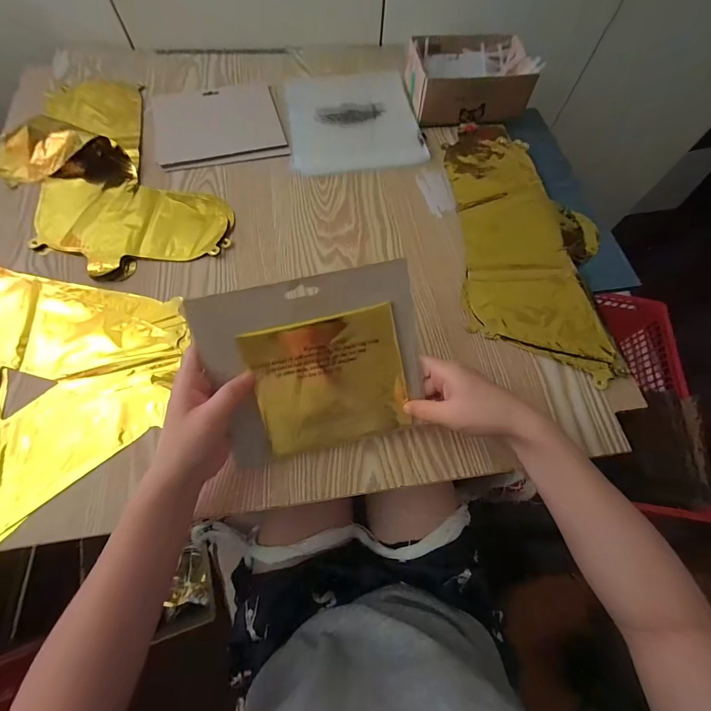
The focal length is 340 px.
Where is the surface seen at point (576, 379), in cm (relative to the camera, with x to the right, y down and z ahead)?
(25.5, 2.8, 39.4)

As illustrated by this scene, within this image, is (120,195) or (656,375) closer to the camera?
(120,195)

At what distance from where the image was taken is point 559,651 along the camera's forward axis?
21.03 inches

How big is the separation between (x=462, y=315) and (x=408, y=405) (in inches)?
6.37

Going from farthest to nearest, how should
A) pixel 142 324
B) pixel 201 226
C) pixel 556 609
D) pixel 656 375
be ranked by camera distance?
pixel 656 375 > pixel 556 609 > pixel 201 226 > pixel 142 324

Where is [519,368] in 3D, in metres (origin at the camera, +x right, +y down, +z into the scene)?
(0.193, 0.016, 0.401)

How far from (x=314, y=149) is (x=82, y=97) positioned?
1.346ft

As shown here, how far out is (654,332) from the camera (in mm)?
761

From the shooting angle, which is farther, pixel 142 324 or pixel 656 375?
pixel 656 375

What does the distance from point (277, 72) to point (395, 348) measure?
2.037 ft

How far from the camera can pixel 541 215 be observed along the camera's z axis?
1.645 ft

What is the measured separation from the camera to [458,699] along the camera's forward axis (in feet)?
0.805

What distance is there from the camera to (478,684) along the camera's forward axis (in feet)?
0.848

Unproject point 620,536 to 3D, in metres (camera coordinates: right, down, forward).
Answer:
(0.215, 0.147, 0.278)

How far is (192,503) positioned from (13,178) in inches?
22.10

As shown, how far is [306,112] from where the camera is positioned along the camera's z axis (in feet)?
1.901

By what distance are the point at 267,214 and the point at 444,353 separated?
1.040 feet

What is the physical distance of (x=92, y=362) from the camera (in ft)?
1.268

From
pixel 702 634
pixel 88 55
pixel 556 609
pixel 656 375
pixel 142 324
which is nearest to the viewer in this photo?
pixel 702 634

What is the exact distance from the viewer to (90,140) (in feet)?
1.644

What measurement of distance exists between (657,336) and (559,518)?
2.251 feet

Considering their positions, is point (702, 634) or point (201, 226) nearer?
point (702, 634)

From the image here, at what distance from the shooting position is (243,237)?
0.467 m
